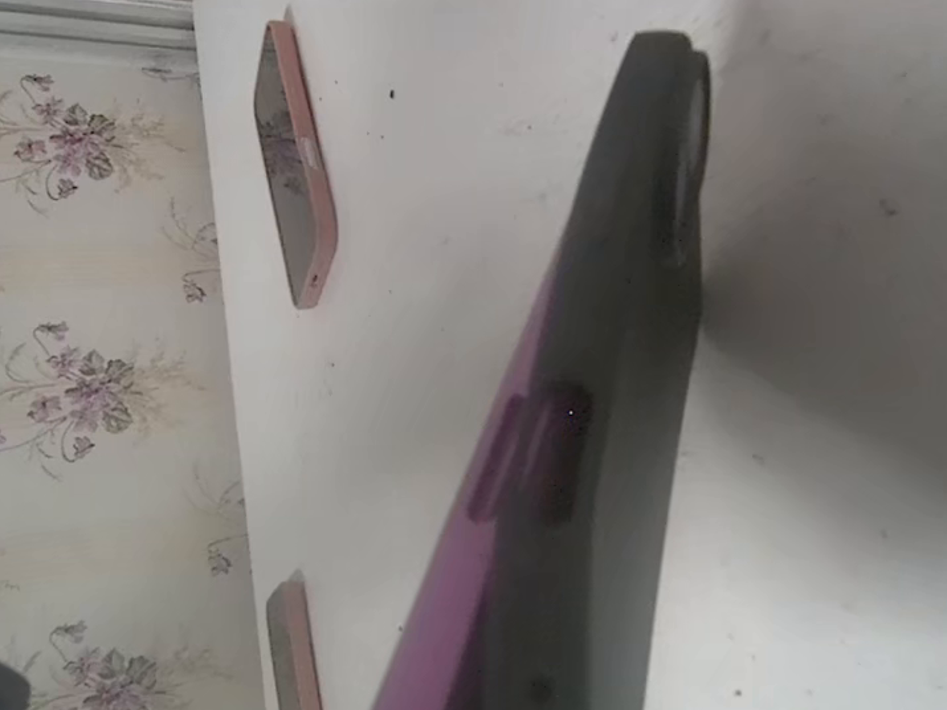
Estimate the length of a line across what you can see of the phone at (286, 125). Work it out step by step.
Actual span: about 15.3 cm
Edge pixels: (266, 30), (321, 291)
Span in pixels = sqrt((321 - 266)^2 + (291 - 30)^2) = 267 px
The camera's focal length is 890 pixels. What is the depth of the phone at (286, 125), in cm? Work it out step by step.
Distance = focal length * actual span / span in pixels = 890 * 15.3 / 267 = 51.0 cm
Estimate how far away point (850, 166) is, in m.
0.165
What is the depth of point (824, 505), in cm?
17.6
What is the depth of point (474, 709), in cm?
8.1
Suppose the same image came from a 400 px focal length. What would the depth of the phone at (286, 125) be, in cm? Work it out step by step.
Distance = focal length * actual span / span in pixels = 400 * 15.3 / 267 = 22.9 cm
